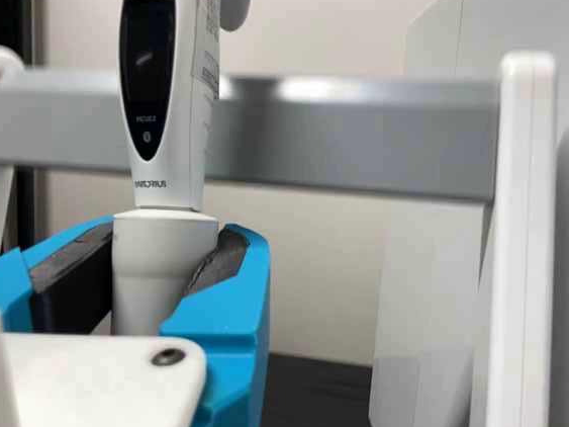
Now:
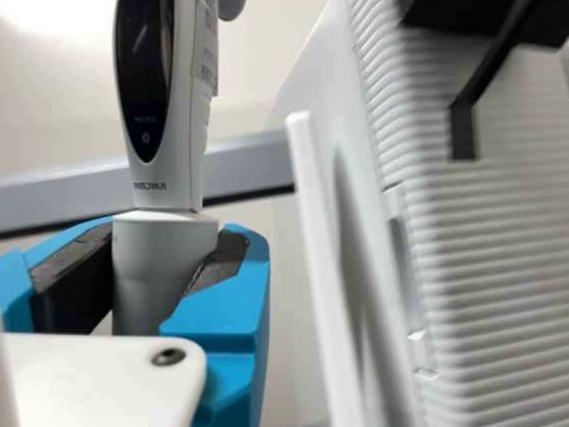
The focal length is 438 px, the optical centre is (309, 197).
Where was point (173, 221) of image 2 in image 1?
moved
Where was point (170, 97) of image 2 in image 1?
moved
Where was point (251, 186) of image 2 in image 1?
[403, 185]
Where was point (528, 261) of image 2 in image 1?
out of view
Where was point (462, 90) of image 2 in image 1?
out of view
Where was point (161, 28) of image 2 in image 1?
moved
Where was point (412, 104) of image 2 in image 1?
out of view
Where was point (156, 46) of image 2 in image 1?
moved
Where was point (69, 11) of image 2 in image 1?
out of view
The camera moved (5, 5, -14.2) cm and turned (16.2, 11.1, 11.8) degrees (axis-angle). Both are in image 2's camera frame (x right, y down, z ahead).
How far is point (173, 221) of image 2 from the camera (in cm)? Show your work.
Match in image 1: it moved, so can't triangulate
Depth ~ 10.7 cm
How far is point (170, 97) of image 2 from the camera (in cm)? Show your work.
Match in image 1: it moved, so can't triangulate
Depth ~ 10.9 cm
